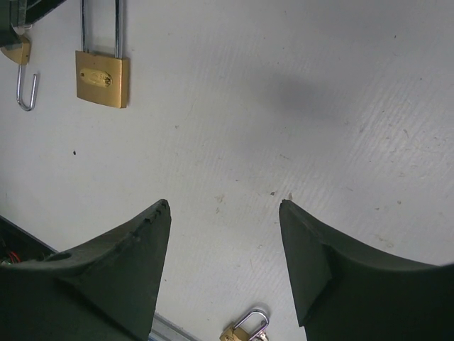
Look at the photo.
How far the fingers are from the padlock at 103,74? 19.4 cm.
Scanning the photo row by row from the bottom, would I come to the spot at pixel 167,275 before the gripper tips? Yes.
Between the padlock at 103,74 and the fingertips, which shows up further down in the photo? The fingertips.
